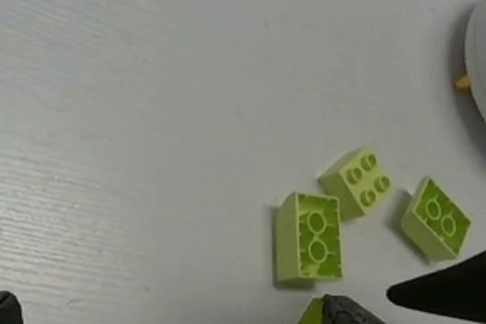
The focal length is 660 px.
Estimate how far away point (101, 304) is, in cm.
31.6
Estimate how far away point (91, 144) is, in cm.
32.7
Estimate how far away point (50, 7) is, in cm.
32.8
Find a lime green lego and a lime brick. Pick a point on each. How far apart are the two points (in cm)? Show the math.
Lime green lego: at (356, 179), depth ≈ 38.4 cm
Lime brick: at (433, 221), depth ≈ 41.6 cm
Offset in the image plane ≈ 6.2 cm
Depth offset = 41.6 - 38.4 = 3.2 cm
Total distance = √(offset in the image plane² + depth offset²) = √(6.2² + 3.2²) = 7.0 cm
